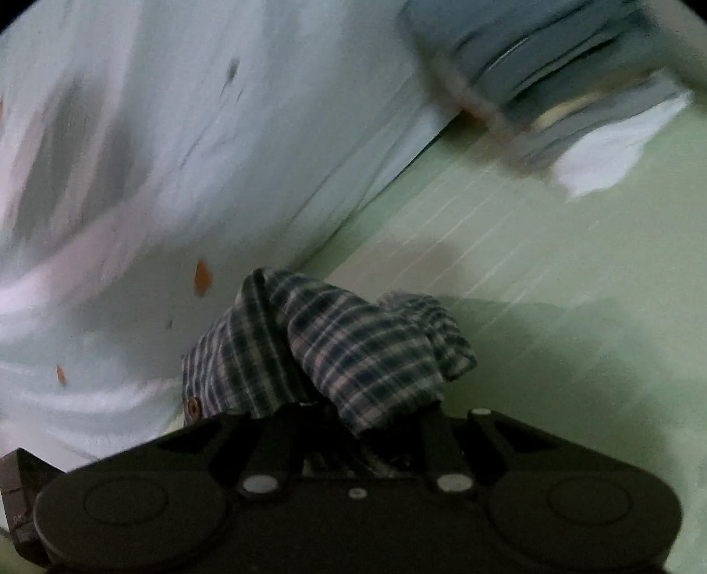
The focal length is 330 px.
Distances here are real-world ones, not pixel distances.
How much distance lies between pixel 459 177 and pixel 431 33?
0.676 ft

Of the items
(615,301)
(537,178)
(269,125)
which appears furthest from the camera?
(269,125)

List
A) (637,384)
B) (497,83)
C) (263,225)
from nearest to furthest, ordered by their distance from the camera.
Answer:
(637,384)
(497,83)
(263,225)

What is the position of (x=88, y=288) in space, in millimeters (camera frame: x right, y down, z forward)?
(-442, -5, 422)

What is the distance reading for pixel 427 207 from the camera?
437 millimetres

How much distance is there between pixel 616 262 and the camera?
21.2cm

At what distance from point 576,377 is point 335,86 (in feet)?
1.460

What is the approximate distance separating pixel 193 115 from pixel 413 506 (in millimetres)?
445

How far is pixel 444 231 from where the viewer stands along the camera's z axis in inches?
15.23

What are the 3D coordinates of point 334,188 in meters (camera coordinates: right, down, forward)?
(-0.032, -0.163, 0.529)

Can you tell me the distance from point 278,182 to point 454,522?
0.485 meters

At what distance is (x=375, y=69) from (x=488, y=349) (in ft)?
1.345

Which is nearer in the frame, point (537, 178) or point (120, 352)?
point (537, 178)

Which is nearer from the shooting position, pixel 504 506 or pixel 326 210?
pixel 504 506

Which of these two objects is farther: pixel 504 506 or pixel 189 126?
pixel 189 126

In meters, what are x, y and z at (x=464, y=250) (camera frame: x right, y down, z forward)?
(0.121, -0.041, 0.347)

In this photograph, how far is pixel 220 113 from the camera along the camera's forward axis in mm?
355

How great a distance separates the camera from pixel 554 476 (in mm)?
49

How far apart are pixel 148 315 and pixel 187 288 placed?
10.0 cm

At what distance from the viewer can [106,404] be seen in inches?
24.15

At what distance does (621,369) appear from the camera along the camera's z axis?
171 millimetres

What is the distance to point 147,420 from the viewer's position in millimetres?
688

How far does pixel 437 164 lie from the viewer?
0.480 m
